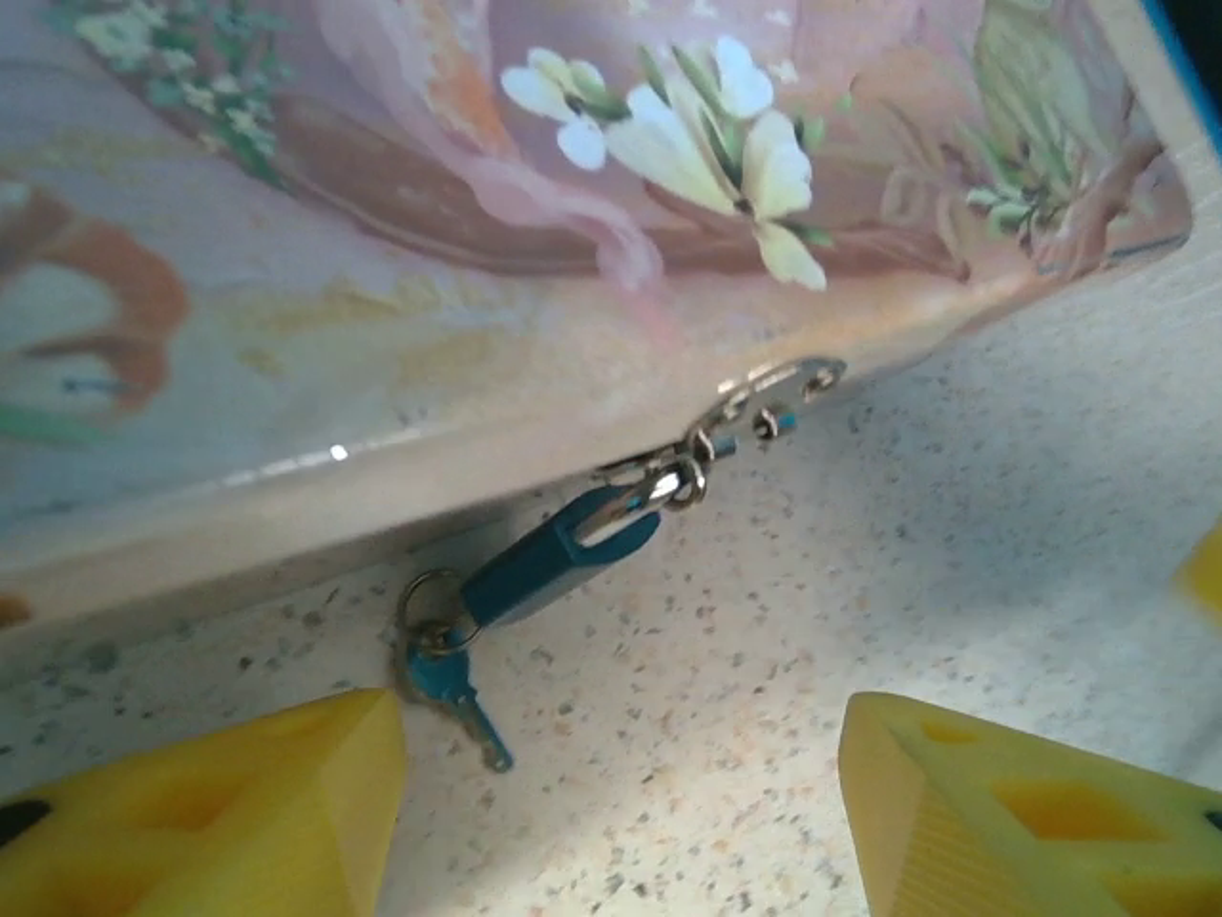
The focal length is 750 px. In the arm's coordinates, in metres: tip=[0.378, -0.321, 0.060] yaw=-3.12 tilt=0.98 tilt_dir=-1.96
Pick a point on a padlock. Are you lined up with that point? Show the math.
Padlock: pixel (554, 558)
Where the gripper would land, going straight down: (486, 738)
Offset right in the image ≈ -0.007 m (measured in the arm's xy plane; from this camera angle, the point appears right of the landing spot)
Offset up in the image ≈ 0.023 m
Image right, in the arm's axes = (cos(yaw), sin(yaw)) = (cos(-3.12), sin(-3.12)) = (-1.000, -0.022)
Image up, in the arm's axes = (-sin(yaw), cos(yaw)) = (0.022, -1.000)
Move = offset right × image right + offset up × image up = -0.007 × (-1.000, -0.022) + 0.023 × (0.022, -1.000) = (0.008, -0.023) m
Goal = tip + move = (0.378, -0.321) + (0.008, -0.023) = (0.386, -0.344) m
Distance to move = √(0.008² + (-0.023)²) = 0.024 m
Lined up (within 0.02 m)? 0.024 ≥ 0.02, so no
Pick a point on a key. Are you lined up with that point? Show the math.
Key: pixel (459, 692)
Where the gripper would land, going straight down: (486, 738)
Offset right in the image ≈ -0.006 m
Offset up in the image ≈ 0.008 m
Image right, in the arm's axes = (cos(yaw), sin(yaw)) = (cos(-3.12), sin(-3.12)) = (-1.000, -0.022)
Image up, in the arm's axes = (-sin(yaw), cos(yaw)) = (0.022, -1.000)
Move = offset right × image right + offset up × image up = -0.006 × (-1.000, -0.022) + 0.008 × (0.022, -1.000) = (0.006, -0.008) m
Goal = tip + move = (0.378, -0.321) + (0.006, -0.008) = (0.384, -0.329) m
Distance to move = √(0.006² + (-0.008)²) = 0.010 m
Lined up (within 0.02 m)? 0.010 < 0.02, so yes
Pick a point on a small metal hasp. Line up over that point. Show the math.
Small metal hasp: pixel (774, 392)
Where the gripper would land, going straight down: (486, 738)
Offset right in the image ≈ -0.002 m
Offset up in the image ≈ 0.032 m
Image right, in the arm's axes = (cos(yaw), sin(yaw)) = (cos(-3.12), sin(-3.12)) = (-1.000, -0.022)
Image up, in the arm's axes = (-sin(yaw), cos(yaw)) = (0.022, -1.000)
Move = offset right × image right + offset up × image up = -0.002 × (-1.000, -0.022) + 0.032 × (0.022, -1.000) = (0.003, -0.032) m
Goal = tip + move = (0.378, -0.321) + (0.003, -0.032) = (0.381, -0.353) m
Distance to move = √(0.003² + (-0.032)²) = 0.032 m
Already lined up (within 0.02 m)? 0.032 ≥ 0.02, so no
